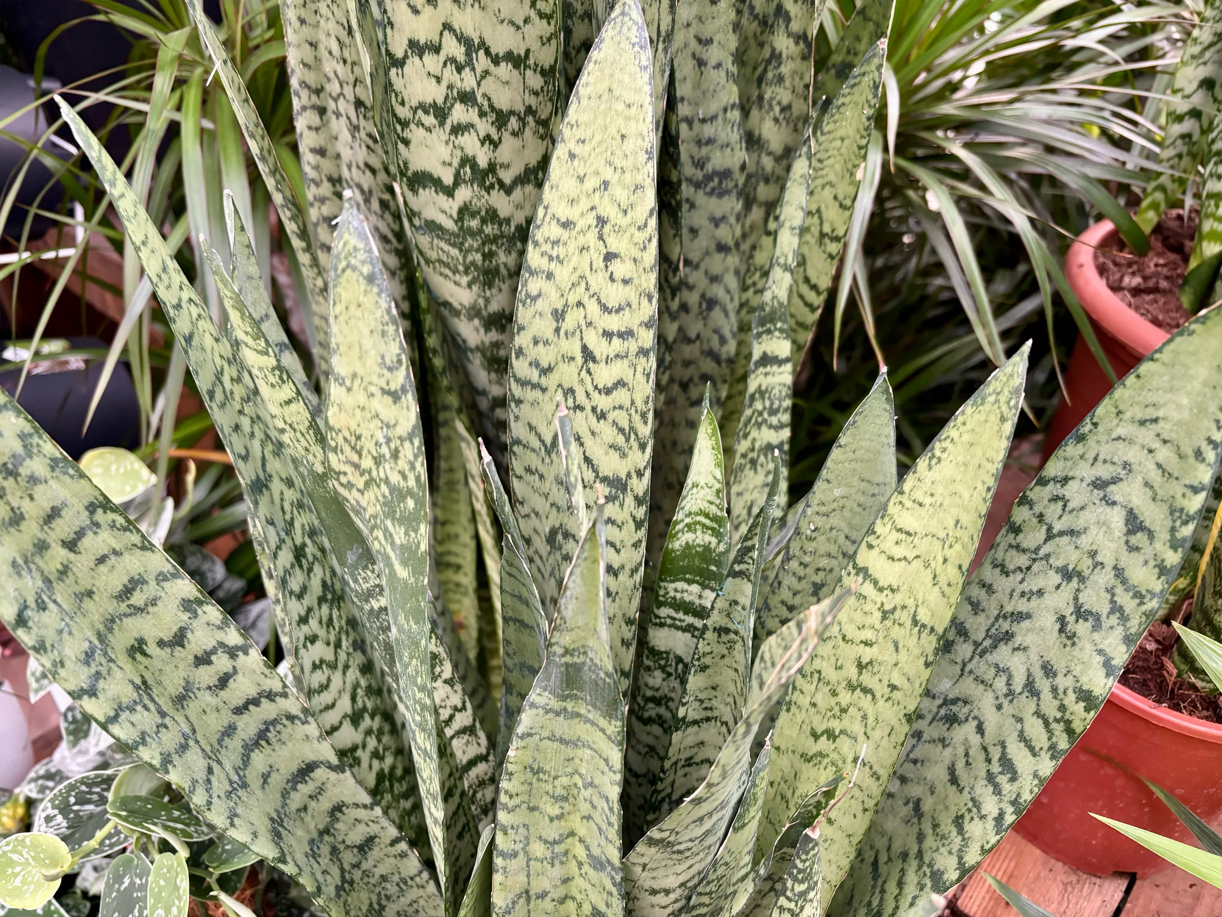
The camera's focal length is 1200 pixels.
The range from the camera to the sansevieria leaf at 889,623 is 0.550m.
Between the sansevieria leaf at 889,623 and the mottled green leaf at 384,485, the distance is 0.237m.
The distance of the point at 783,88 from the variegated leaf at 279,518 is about 0.387m.
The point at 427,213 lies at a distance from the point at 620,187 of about 0.106m.
